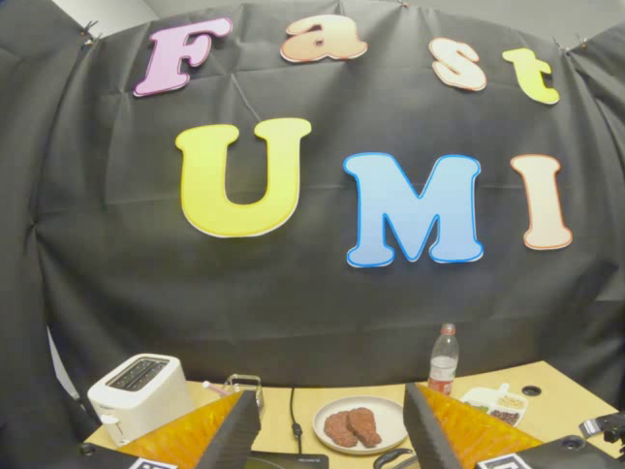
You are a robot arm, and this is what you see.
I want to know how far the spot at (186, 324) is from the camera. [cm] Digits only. 75.4
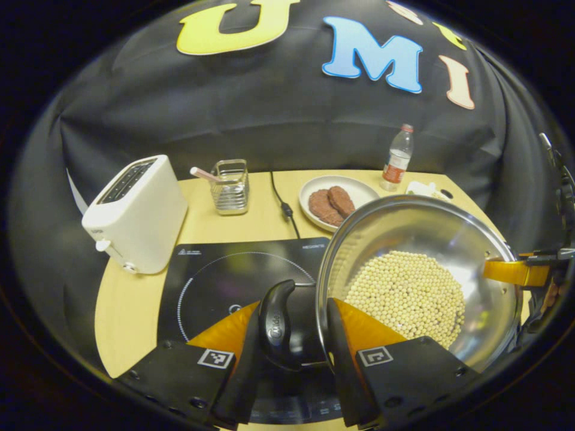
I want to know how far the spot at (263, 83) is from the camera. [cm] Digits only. 39.0
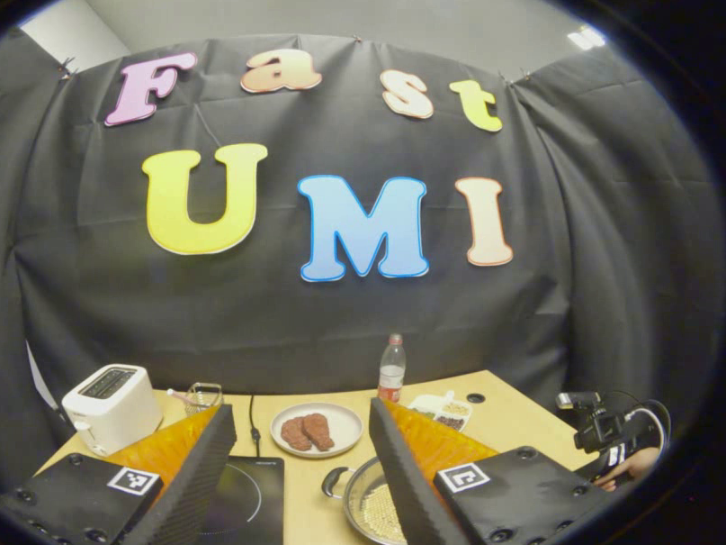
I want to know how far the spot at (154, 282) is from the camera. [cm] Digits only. 61.7
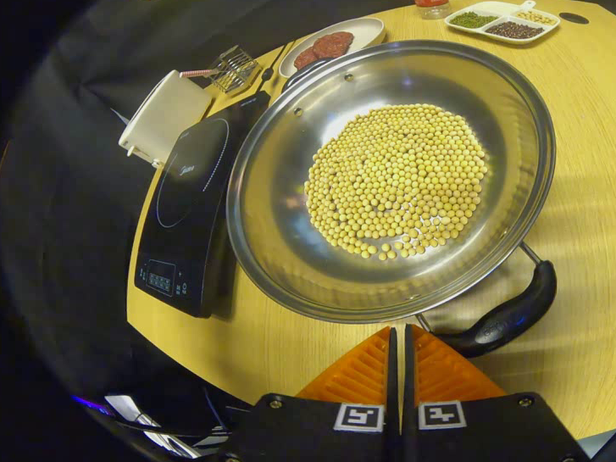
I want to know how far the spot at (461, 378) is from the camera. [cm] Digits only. 7.8
